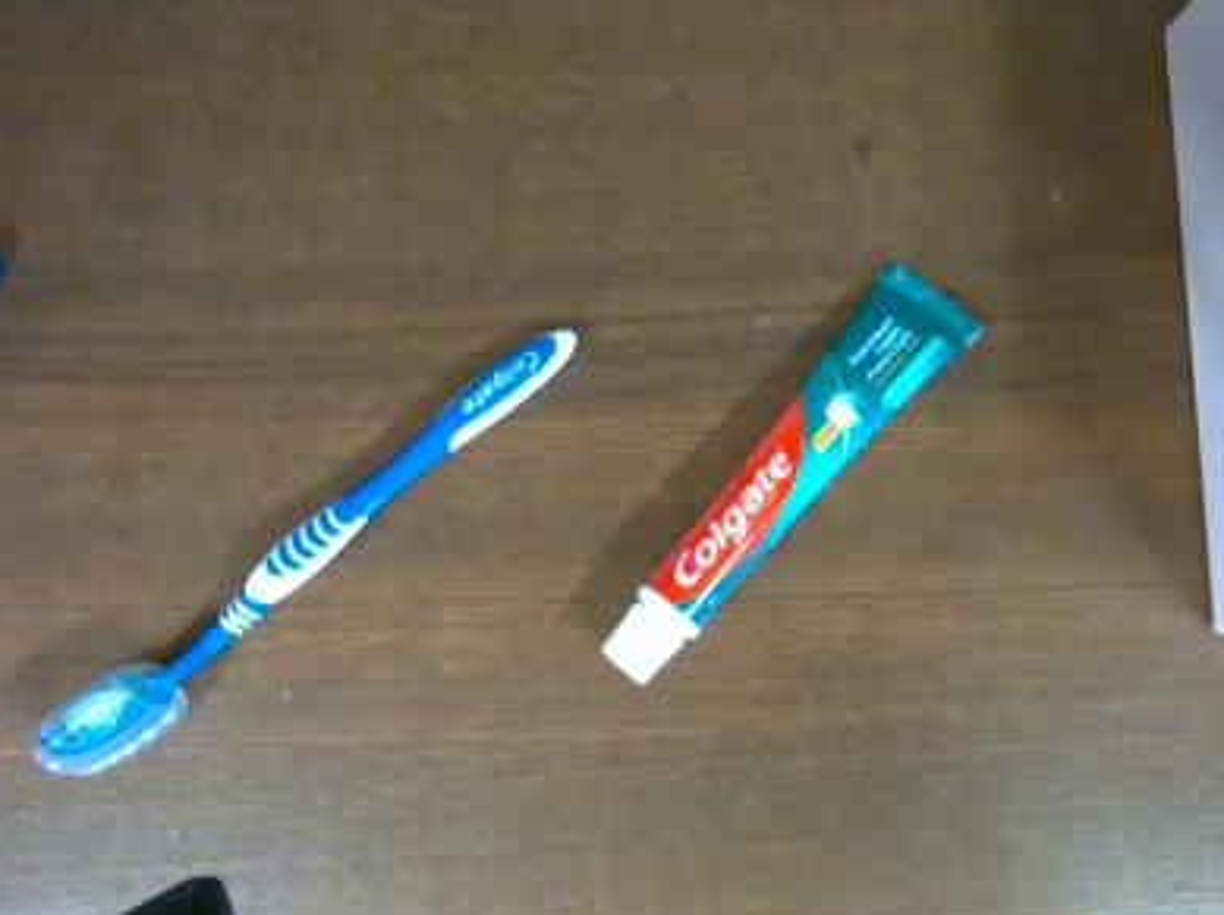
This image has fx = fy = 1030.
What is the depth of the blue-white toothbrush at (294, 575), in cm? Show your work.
True size: about 18.1 cm
Edge pixels: (51, 768), (565, 363)
Apparent size = sqrt((565 - 51)^2 + (768 - 363)^2) = 654 px
Distance from the camera = focal length * true size / apparent size = 1030 * 18.1 / 654 = 28.5 cm
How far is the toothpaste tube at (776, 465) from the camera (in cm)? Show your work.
True size: about 14.3 cm
Edge pixels: (605, 647), (938, 295)
Apparent size = sqrt((938 - 605)^2 + (647 - 295)^2) = 485 px
Distance from the camera = focal length * true size / apparent size = 1030 * 14.3 / 485 = 30.4 cm
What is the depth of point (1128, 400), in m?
0.315
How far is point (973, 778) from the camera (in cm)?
31.2
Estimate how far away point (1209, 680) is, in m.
0.317
